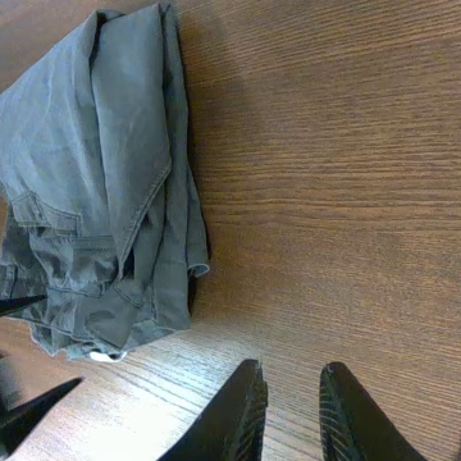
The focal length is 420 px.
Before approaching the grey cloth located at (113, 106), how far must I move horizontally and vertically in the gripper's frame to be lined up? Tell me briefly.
It's 5.2 inches to the left and 1.0 inches up.
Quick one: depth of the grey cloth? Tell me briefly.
Its depth is about 12.0 inches.
